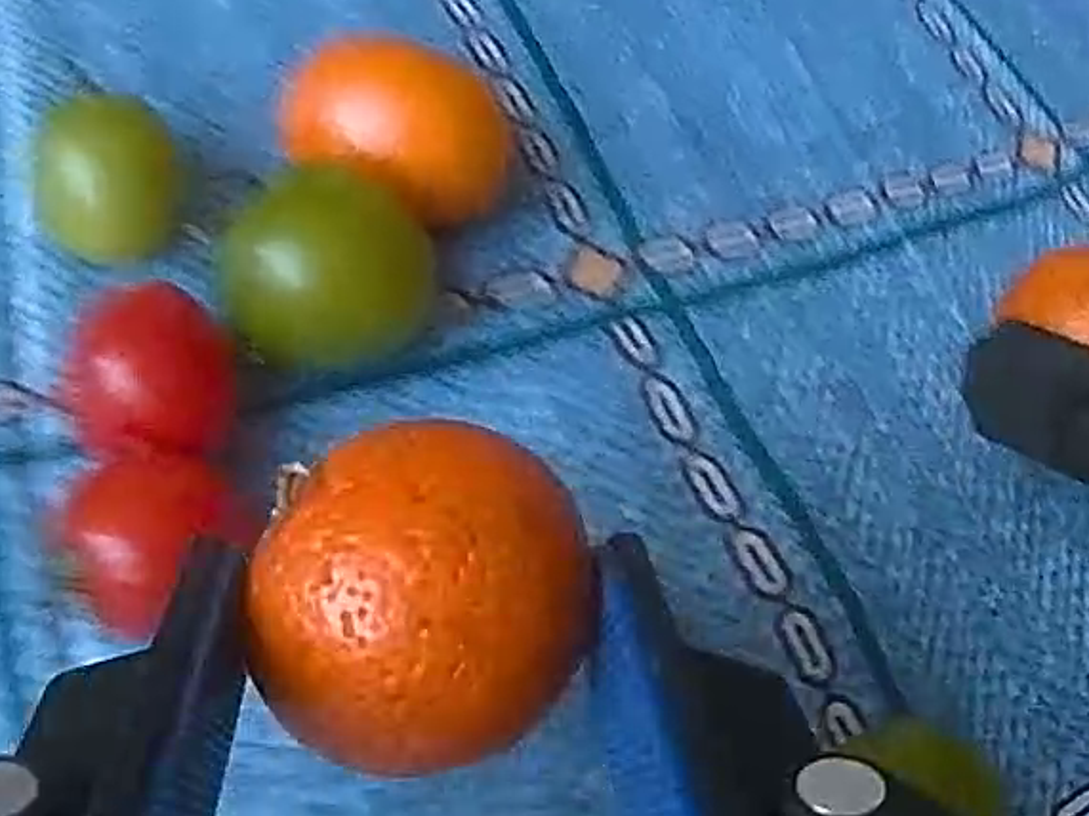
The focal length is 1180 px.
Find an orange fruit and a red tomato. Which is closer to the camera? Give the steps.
Orange fruit: pixel (424, 580), depth ≈ 10.6 cm
Red tomato: pixel (149, 374), depth ≈ 16.4 cm
Compare the depths: 10.6 < 16.4
Answer: orange fruit
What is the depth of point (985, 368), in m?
0.161
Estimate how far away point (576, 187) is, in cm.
22.9
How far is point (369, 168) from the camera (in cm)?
19.8
